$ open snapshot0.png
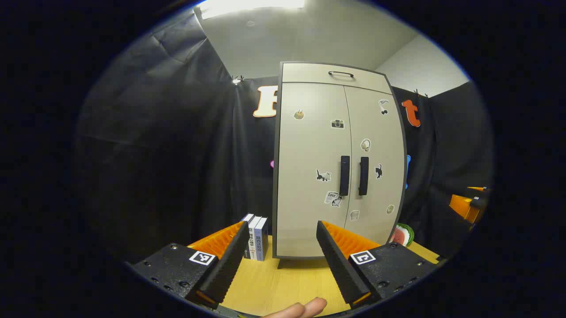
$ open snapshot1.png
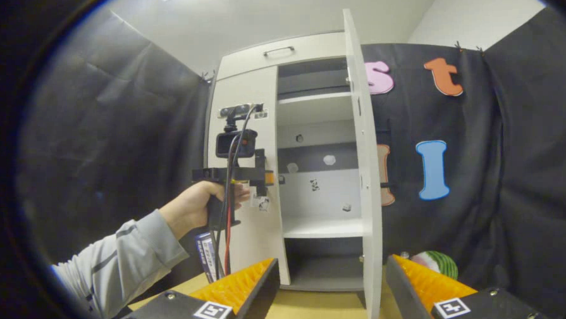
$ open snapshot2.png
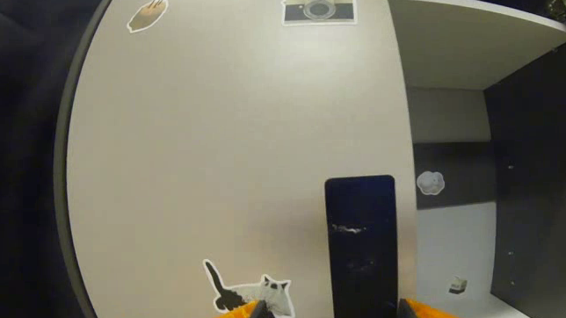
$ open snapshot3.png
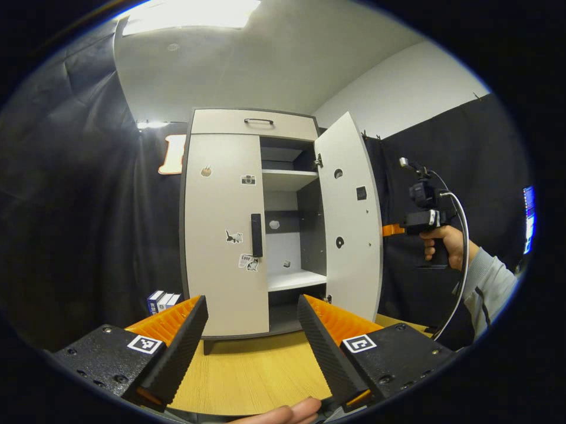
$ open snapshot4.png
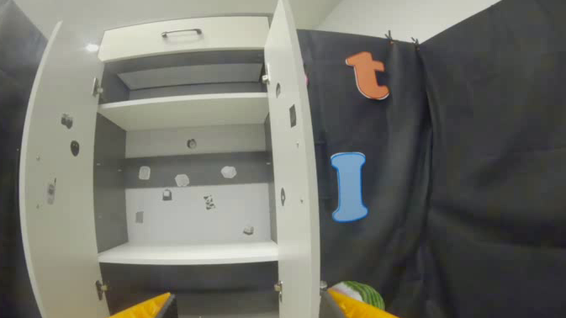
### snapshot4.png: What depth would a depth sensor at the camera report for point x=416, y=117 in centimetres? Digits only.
110.7

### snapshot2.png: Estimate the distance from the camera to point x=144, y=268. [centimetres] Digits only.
16.2

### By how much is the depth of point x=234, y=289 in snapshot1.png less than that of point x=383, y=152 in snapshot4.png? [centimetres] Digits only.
102.2

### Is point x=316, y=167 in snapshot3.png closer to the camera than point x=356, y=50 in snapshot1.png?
no

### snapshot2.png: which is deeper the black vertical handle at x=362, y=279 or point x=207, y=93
point x=207, y=93

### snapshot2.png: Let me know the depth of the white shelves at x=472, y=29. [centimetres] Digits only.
22.3

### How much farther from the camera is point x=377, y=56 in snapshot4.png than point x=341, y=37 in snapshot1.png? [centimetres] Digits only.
57.8

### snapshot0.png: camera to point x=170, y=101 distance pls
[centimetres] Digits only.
36.7

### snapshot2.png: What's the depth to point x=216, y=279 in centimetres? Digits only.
15.5

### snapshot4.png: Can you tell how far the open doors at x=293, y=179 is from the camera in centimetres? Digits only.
47.8

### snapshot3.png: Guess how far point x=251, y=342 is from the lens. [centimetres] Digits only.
59.0

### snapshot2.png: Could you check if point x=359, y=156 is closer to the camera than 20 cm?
yes

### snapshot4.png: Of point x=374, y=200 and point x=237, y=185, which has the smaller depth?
point x=237, y=185

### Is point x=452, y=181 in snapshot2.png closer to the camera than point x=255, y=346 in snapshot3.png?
yes

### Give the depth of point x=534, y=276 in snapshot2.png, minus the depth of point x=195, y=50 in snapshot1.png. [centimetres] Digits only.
-173.5

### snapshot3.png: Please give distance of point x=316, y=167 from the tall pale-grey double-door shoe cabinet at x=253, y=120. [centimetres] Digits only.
33.3

